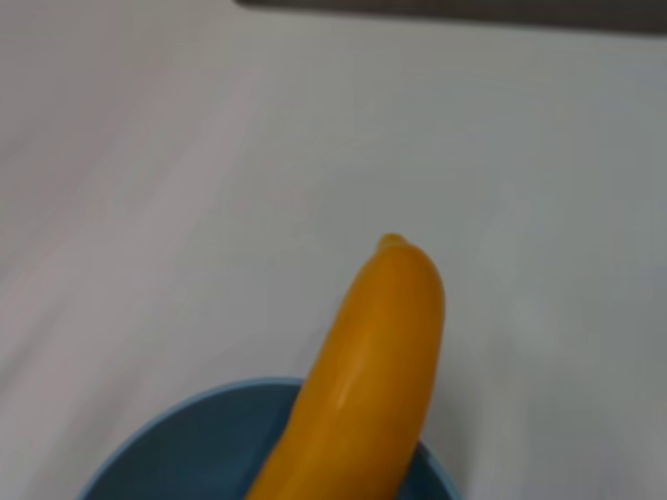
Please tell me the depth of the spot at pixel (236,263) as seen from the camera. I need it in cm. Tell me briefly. Estimated at 36.1 cm.
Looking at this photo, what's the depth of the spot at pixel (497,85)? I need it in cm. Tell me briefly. Around 41.5 cm.
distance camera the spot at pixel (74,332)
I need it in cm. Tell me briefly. I'd say 35.2 cm.
